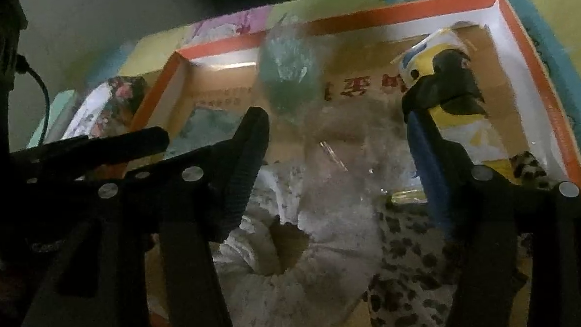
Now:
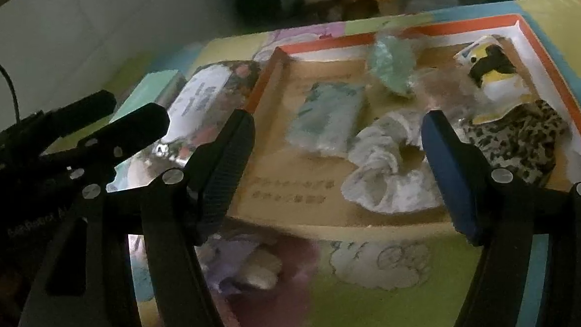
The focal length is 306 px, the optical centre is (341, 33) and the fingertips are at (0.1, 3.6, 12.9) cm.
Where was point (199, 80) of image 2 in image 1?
[86, 104]
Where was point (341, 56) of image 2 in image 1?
[249, 60]
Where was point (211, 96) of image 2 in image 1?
[87, 128]
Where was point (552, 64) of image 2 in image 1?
[543, 74]
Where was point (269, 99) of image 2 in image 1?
[165, 121]
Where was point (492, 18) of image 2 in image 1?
out of view
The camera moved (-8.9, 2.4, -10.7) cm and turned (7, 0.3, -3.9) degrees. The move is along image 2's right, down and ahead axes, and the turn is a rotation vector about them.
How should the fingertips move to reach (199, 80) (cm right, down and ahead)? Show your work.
Match in image 1: (86, 104)
Lens distortion: too large to triangulate
Estimated depth ≈ 30.3 cm
Right of the camera ≈ -15.3 cm
Down from the camera ≈ 5.0 cm
From the fingertips = (right, down, depth) - fingertips = (-15.3, 5.0, 30.3) - (0.1, 3.6, 12.9) = (-15.4, 1.4, 17.4) cm
Would closing now pinch that exact spot? no
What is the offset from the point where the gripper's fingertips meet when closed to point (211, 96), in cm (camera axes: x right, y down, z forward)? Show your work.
Match in image 1: (87, 128)
Lens distortion: too large to triangulate
Estimated depth ≈ 27.3 cm
Right of the camera ≈ -12.6 cm
Down from the camera ≈ 6.1 cm
From the fingertips = (right, down, depth) - fingertips = (-12.6, 6.1, 27.3) - (0.1, 3.6, 12.9) = (-12.7, 2.5, 14.4) cm
Would closing now pinch that exact spot? no
